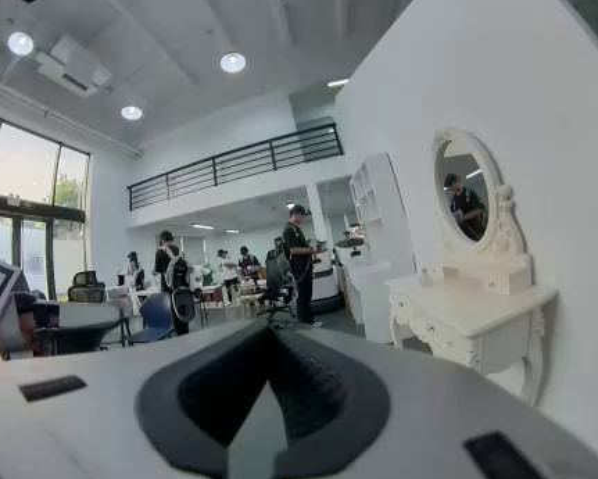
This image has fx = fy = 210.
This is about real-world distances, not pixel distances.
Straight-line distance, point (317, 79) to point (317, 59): 0.55 m.
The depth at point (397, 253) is 2.01 m.
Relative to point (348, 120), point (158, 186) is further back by 1.64 m.
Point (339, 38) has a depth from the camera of 3.59 m.
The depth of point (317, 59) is 3.99 m.
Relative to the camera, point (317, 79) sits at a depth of 4.49 m.
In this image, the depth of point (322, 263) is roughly 3.39 m.
